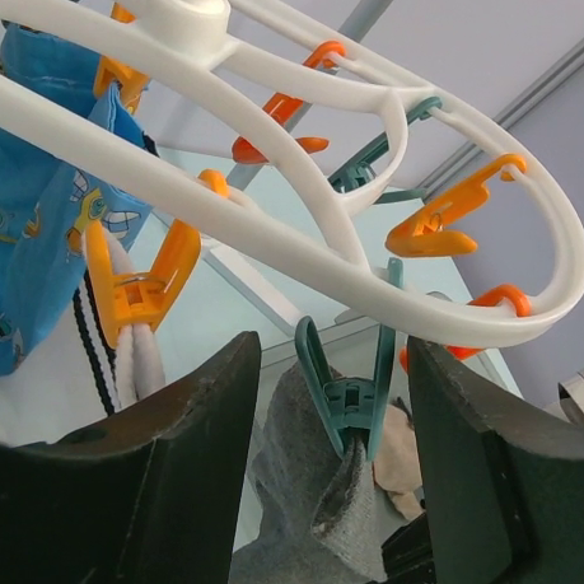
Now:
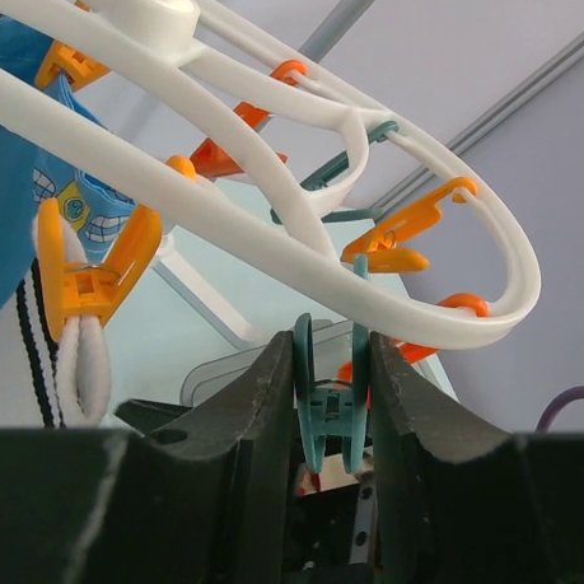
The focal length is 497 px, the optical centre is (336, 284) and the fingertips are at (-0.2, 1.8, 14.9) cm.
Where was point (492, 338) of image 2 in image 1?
[533, 335]
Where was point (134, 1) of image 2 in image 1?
[164, 9]
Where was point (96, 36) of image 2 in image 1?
[132, 47]
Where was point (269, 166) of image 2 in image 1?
[301, 168]
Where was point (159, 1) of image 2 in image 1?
[189, 6]
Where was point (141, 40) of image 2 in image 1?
[174, 46]
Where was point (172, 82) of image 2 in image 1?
[205, 85]
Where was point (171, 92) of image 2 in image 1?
[205, 95]
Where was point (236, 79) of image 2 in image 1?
[270, 71]
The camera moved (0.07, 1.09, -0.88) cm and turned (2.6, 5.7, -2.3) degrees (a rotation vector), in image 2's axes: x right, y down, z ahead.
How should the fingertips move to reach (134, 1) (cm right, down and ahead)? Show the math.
Same point in image 1: (164, 9)
Lens distortion: small
Corrected for the turn = (164, 9) rotated by (-2.6, -5.7, 2.3) degrees = (123, 20)
Parallax in y = 20 - 1 = 19 px
Pixels from centre = 20 - 284 = -264 px
Depth = (focal length × move down - pixels from centre × move ahead) / parallax = (497 × 1.09 - (-264) × (-0.88)) / 19 = (541.73 - 232.32) / 19 = 309.41 / 19 = 16.3 cm
Right of the camera = (x - centre x) × depth / focal length = (134 - 336) × 16.3 / 497 = -6.6 cm
Down from the camera = (y - centre y) × depth / focal length = (1 - 284) × 16.3 / 497 = -9.3 cm
Offset = (right, down, depth) - fingertips = (-6.6, -9.3, 16.3) - (-0.2, 1.8, 14.9) = (-6.4, -11.1, 1.4) cm
Would the fingertips close on that exact spot? no
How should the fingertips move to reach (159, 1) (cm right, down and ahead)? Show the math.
Same point in image 1: (189, 6)
Lens distortion: small
Corrected for the turn = (189, 6) rotated by (-2.6, -5.7, 2.3) degrees = (149, 20)
Parallax in y = 20 - 1 = 19 px
Pixels from centre = 20 - 284 = -264 px
Depth = (focal length × move down - pixels from centre × move ahead) / parallax = (497 × 1.09 - (-264) × (-0.88)) / 19 = (541.73 - 232.32) / 19 = 309.41 / 19 = 16.3 cm
Right of the camera ≈ -5.9 cm
Down from the camera ≈ -9.4 cm
Offset = (right, down, depth) - fingertips = (-5.9, -9.4, 16.3) - (-0.2, 1.8, 14.9) = (-5.7, -11.2, 1.4) cm
Would the fingertips close on that exact spot? no
